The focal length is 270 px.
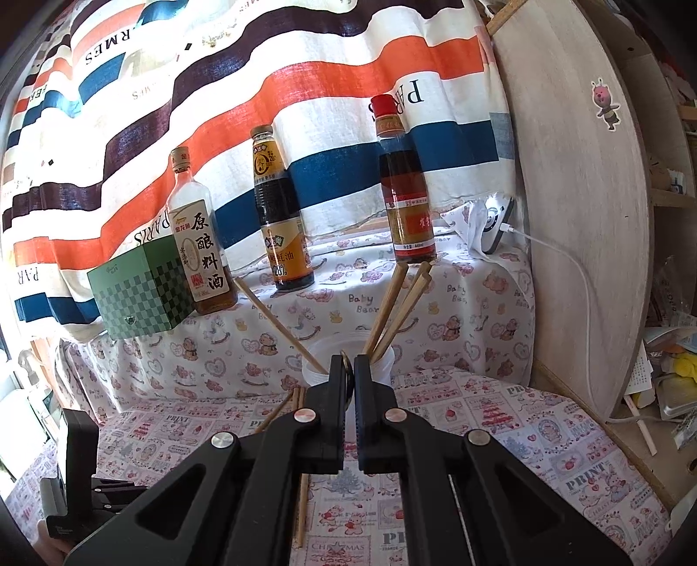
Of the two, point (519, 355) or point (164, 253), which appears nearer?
point (164, 253)

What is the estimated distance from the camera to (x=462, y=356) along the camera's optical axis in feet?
1.23

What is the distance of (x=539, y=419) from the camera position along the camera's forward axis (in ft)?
0.74

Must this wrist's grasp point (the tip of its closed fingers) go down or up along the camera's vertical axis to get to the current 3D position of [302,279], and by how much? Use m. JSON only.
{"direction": "up", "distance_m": 0.057}

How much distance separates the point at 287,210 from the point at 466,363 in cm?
34.5

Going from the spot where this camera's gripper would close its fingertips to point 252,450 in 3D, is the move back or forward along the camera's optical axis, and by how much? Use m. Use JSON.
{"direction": "back", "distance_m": 0.062}

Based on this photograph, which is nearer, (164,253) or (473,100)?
(473,100)

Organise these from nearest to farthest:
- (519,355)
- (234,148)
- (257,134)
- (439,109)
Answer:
(439,109) → (257,134) → (234,148) → (519,355)

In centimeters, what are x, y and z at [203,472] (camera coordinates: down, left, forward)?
(4.9, 4.0, 5.3)

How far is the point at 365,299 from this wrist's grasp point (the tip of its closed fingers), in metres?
0.22

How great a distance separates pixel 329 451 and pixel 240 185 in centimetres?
40.1

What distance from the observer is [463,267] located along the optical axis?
0.33m

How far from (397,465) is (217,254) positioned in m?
0.36

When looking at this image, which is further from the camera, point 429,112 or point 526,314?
point 526,314

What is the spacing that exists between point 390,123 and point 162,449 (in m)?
0.57

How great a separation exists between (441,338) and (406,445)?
319 millimetres

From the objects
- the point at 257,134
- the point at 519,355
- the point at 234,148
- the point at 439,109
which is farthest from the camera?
the point at 519,355

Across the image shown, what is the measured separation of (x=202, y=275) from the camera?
34.5 centimetres

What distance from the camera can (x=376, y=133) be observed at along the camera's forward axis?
0.35 meters

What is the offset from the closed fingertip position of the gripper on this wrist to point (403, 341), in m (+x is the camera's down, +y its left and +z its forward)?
(0.031, -0.074, 0.234)

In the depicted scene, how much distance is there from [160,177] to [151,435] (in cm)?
45.5

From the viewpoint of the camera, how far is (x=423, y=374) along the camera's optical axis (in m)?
0.37

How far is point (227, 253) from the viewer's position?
1.317 feet

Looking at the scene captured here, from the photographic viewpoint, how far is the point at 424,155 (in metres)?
0.31

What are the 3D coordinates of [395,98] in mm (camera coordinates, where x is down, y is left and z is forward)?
(-294, -70, 320)

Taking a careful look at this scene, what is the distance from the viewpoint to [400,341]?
0.36 meters

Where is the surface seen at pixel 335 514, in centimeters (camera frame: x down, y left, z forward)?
(20.1, 1.3, 18.2)
